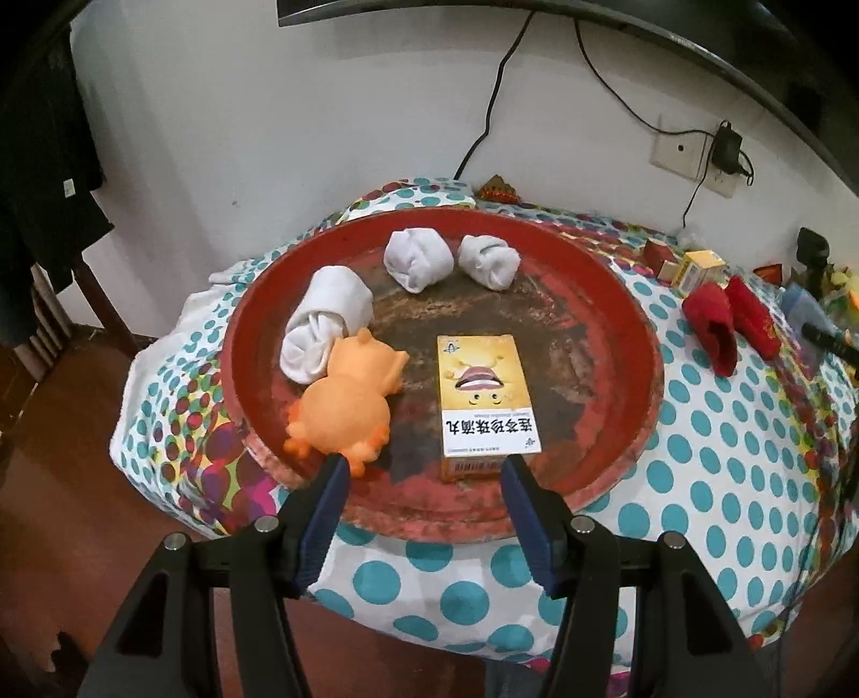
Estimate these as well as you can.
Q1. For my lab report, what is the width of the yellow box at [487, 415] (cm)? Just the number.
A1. 5.0

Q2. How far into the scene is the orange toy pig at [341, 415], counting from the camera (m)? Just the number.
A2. 0.159

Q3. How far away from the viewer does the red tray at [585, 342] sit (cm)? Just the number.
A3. 24.7

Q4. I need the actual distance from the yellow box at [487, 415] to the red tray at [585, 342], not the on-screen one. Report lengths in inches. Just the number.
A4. 5.3

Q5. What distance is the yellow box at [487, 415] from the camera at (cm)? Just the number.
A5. 17.0

